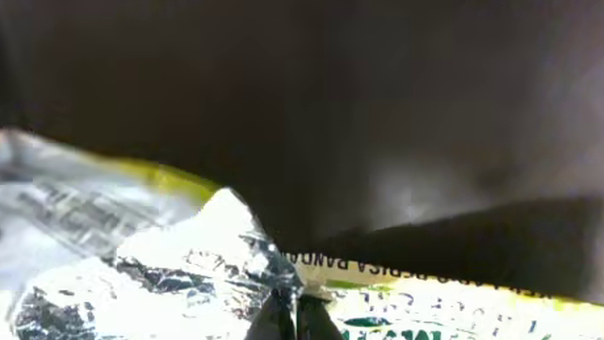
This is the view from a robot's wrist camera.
I need to know if the spot at pixel x=271, y=263 is closer than 49mm to the camera. Answer yes or no.
No
How far into the scene is the wrapper at x=128, y=314, counting from the camera? Tell me briefly.
It's 87mm away.
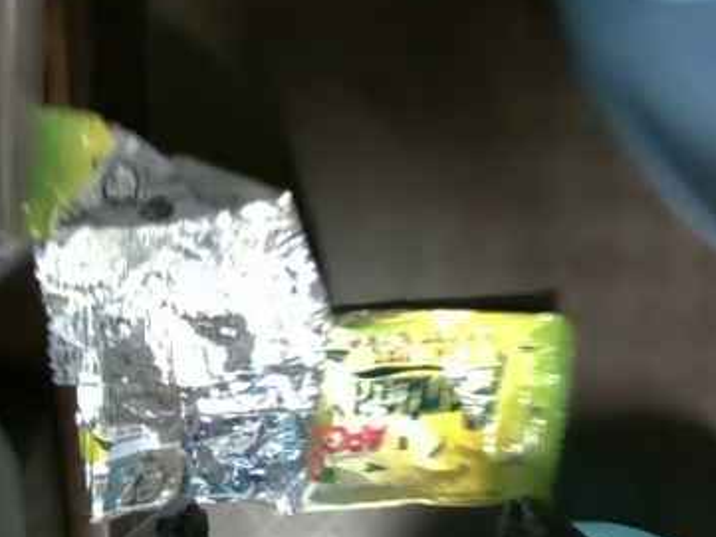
I need to know if the spot at pixel x=328, y=102 is closer than 400mm to the camera. Answer yes or no.
Yes
How far into the scene is the yellow-green label at x=443, y=405, counting from the camera? Tell me briefly.
It's 172mm away.
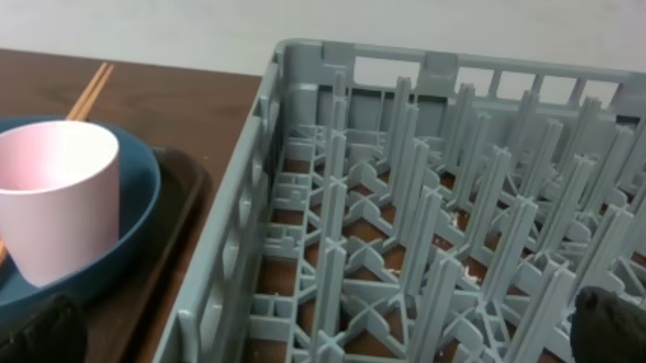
I need to know if the spot at pixel x=99, y=351 is closer than 610mm to the camera. Answer yes or no.
Yes
How far into the scene is the spot at pixel x=442, y=64, counting from the camera? Tell me briefly.
It's 414mm away.
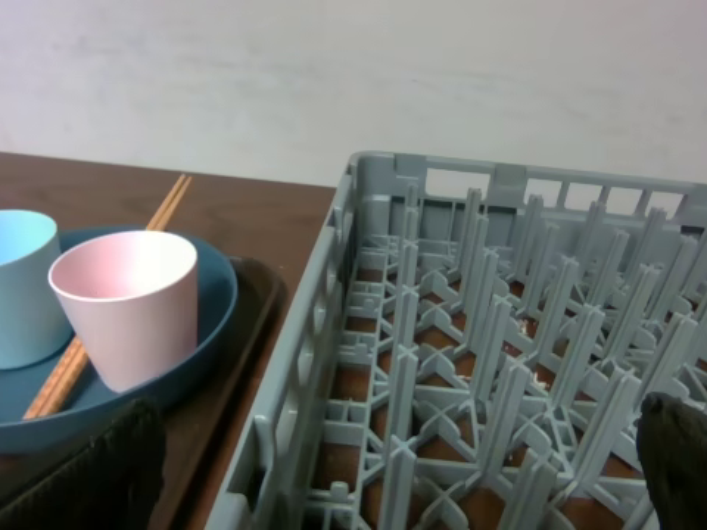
I need to know if the pink cup at x=127, y=301 is closer than 200mm to the camera. Answer yes or no.
No
How far into the scene is the plate at x=189, y=361, counting from the camera? Tell me briefly.
It's 285mm away.
